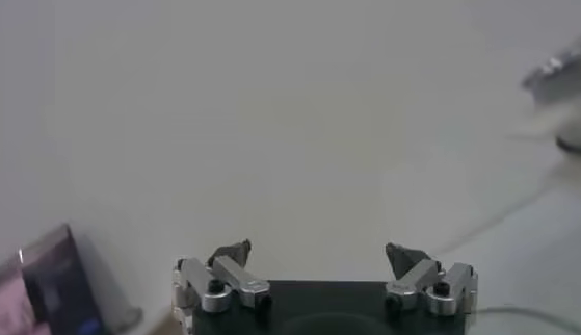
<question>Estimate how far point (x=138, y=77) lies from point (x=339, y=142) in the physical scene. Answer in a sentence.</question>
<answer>The 3D distance between point (x=339, y=142) and point (x=138, y=77) comes to 44.1 cm.</answer>
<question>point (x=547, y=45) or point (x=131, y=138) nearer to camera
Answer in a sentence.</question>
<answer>Measured from the camera, the closer of point (x=547, y=45) and point (x=131, y=138) is point (x=547, y=45).</answer>
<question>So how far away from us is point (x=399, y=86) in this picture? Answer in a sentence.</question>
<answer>Along the camera's viewing axis, point (x=399, y=86) is 62.6 cm out.</answer>
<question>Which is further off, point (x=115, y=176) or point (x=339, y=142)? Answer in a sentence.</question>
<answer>Of the two, point (x=115, y=176) and point (x=339, y=142), the farther is point (x=115, y=176).</answer>
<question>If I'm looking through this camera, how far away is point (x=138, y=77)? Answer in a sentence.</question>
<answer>From where the picture was taken, point (x=138, y=77) is about 72.7 cm away.</answer>
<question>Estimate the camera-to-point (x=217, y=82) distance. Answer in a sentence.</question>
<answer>The camera is separated from point (x=217, y=82) by 69.4 cm.</answer>
